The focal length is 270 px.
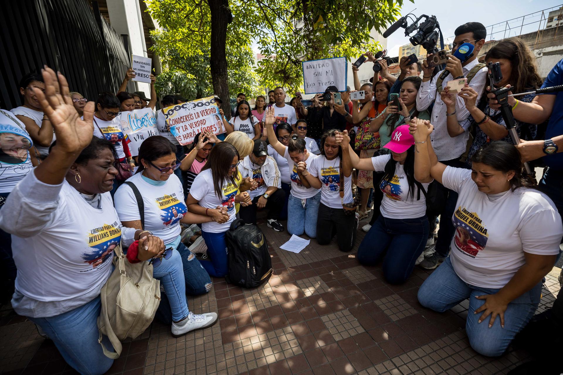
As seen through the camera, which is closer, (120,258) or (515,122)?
(120,258)

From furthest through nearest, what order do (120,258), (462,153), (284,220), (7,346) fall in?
1. (284,220)
2. (462,153)
3. (7,346)
4. (120,258)

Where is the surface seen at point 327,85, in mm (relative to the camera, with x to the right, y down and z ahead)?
(925, -2061, 5566)

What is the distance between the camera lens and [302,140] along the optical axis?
435 cm

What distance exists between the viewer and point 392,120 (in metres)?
3.97

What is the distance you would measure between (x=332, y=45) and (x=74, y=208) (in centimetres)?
710

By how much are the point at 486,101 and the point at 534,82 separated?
1.41ft

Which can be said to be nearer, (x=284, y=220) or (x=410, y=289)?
(x=410, y=289)

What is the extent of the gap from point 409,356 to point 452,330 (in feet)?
2.03

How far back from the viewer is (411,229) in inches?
132

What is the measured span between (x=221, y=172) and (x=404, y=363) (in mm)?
2665

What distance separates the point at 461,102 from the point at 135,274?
3.69 metres

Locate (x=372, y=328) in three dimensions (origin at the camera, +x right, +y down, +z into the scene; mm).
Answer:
(889, 1380, 2688)

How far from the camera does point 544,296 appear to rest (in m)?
3.00

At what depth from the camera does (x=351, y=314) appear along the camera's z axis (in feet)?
9.40

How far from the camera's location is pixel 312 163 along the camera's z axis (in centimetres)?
443

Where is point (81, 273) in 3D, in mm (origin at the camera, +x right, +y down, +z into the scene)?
(-1453, 625, 1991)

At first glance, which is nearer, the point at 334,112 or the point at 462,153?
the point at 462,153

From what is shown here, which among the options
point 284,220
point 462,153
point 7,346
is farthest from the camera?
point 284,220

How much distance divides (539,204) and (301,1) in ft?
17.6

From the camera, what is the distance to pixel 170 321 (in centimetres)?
280

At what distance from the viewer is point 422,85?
135 inches

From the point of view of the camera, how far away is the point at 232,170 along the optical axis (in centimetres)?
352
